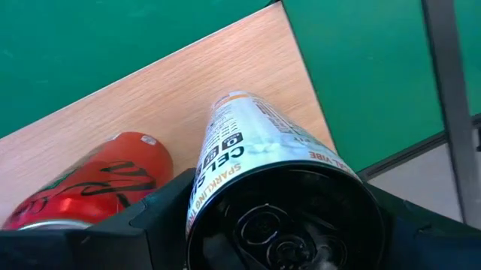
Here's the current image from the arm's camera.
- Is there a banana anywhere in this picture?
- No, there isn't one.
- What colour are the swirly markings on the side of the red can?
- Black
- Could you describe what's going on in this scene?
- Two drink cans, one red and one mostly white with a black top, are seen from above between dark gripper parts. Behind them are a pale wood-look surface and green panels, with a dark bar at the right.
- Should the TCP slide left or right to align with the red can near [91, 188]? Reply in plain English.
- To reach the red can near [91, 188], the hand has to go left.
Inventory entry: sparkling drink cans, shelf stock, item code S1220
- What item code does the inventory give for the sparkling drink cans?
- The item code is S1220.
